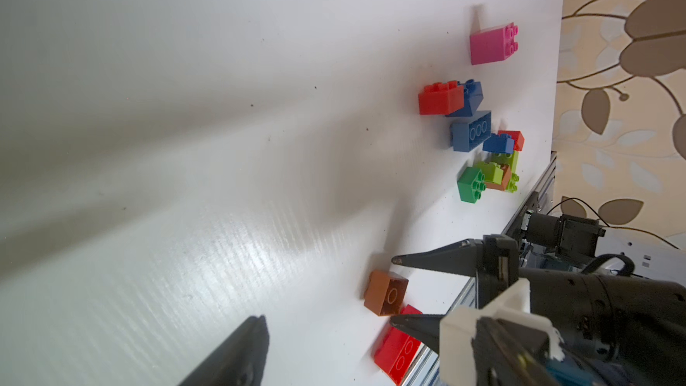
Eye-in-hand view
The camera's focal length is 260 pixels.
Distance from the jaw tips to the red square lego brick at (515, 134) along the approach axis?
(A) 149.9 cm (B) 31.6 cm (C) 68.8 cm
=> B
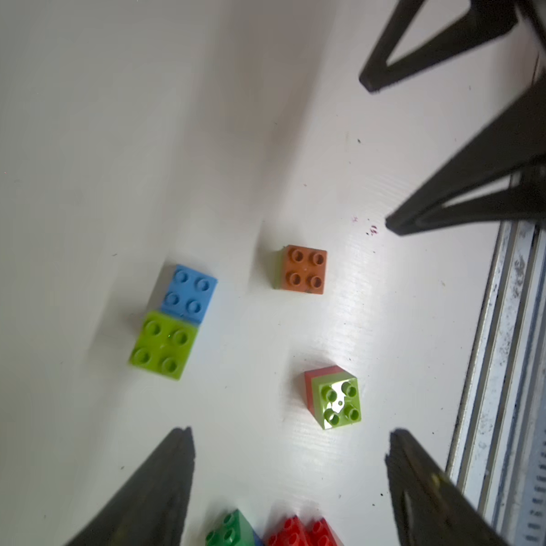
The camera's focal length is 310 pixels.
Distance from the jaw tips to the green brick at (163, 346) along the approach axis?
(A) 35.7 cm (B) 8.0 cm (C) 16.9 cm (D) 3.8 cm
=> B
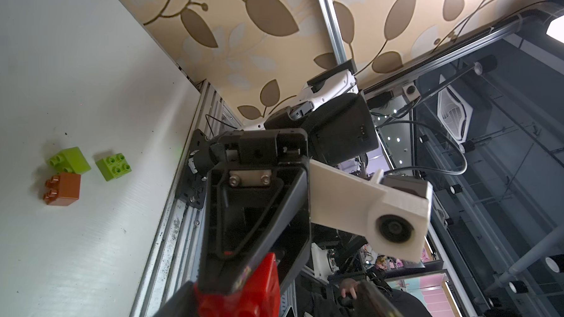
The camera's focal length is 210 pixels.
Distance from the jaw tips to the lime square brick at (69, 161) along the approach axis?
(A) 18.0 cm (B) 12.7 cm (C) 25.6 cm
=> A
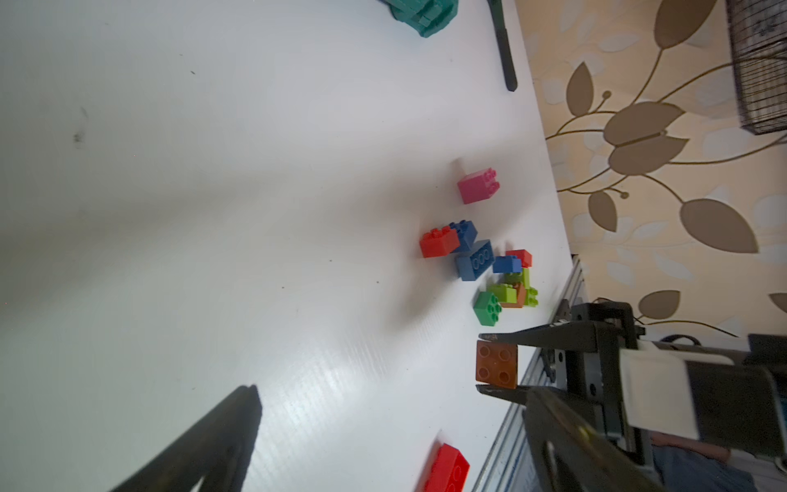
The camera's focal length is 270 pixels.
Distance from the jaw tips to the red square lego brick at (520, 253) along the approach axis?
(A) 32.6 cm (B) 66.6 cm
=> A
